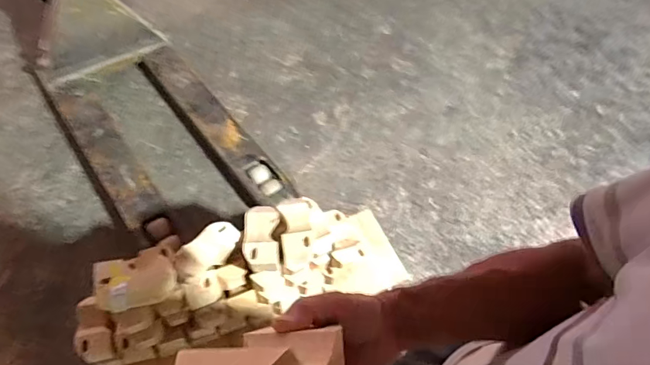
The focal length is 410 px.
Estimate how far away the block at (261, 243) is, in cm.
96.4
